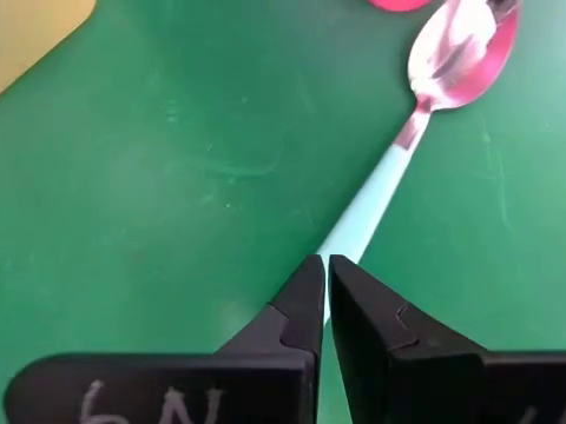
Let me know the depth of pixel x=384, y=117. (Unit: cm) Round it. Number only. 17
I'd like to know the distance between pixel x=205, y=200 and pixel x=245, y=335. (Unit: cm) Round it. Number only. 11
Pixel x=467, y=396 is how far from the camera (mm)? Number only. 40
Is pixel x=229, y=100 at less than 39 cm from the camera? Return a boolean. true
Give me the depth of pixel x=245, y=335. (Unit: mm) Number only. 64
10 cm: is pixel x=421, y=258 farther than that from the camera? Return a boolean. true
